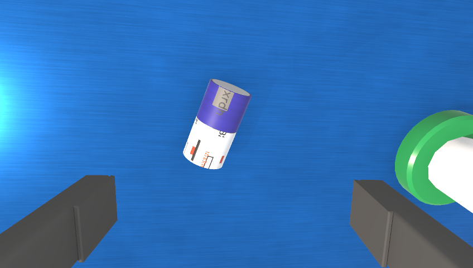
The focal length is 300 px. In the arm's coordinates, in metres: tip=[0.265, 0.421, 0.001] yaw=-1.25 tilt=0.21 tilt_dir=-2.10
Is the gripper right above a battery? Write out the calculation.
Battery: pixel (216, 124)
Spot straight below the gripper: (215, 123)
Gap right in the picture ≈ 0.000 m
Gap up in the picture ≈ 0.000 m
Picture right, in the arm's axes = (cos(yaw), sin(yaw)) = (cos(-1.25), sin(-1.25)) = (0.315, -0.949)
Picture up, in the arm's axes = (-sin(yaw), cos(yaw)) = (0.949, 0.315)
Move = gap right × picture right + gap up × picture up = 0.000 × (0.315, -0.949) + 0.000 × (0.949, 0.315) = (0.000, 0.000) m
New position = tip + move = (0.265, 0.421) + (0.000, 0.000) = (0.265, 0.421) m
Distance to move = √(0.000² + 0.000²) = 0.000 m
Lined up (within 0.02 m)? 0.000 < 0.02, so yes
